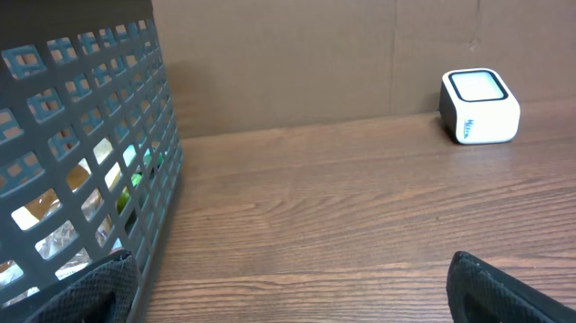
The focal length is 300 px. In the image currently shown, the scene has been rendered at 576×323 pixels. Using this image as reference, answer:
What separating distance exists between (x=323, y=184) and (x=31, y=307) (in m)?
0.383

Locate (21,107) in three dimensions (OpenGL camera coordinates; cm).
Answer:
(-12.7, 2.6, -14.0)

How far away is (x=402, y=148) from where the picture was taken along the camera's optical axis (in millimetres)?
491

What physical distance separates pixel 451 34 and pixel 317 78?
0.258m

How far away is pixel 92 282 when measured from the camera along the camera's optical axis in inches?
2.89

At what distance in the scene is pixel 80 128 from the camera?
7.25 inches

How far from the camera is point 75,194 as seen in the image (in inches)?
6.71

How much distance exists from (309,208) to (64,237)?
26.8 centimetres

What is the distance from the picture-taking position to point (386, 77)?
584 millimetres

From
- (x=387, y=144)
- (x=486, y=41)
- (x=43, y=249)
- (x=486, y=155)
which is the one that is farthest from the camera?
(x=486, y=41)

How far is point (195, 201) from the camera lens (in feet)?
1.423

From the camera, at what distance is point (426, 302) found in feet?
0.839

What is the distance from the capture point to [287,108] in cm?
62.2

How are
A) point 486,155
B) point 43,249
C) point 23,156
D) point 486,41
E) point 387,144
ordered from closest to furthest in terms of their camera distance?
point 23,156 < point 43,249 < point 486,155 < point 387,144 < point 486,41

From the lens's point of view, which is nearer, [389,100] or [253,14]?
[253,14]

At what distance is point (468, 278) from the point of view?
0.078m

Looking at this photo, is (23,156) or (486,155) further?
(486,155)

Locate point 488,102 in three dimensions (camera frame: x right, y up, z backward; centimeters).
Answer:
(31.2, 9.2, -45.5)

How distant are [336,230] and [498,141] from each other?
0.323m

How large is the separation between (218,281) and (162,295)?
2.22 inches

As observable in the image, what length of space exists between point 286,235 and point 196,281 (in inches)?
4.33

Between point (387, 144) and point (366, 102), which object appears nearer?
point (387, 144)

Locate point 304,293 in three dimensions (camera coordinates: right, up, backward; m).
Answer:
(0.016, -0.125, -0.279)
